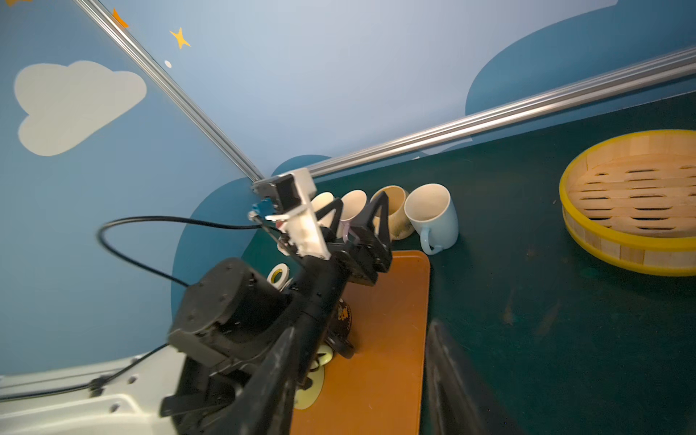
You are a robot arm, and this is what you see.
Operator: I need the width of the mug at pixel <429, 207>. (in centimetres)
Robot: The mug at pixel <429, 207>: about 7.3 cm.
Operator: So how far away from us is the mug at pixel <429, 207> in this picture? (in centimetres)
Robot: The mug at pixel <429, 207> sits about 47.1 cm away.
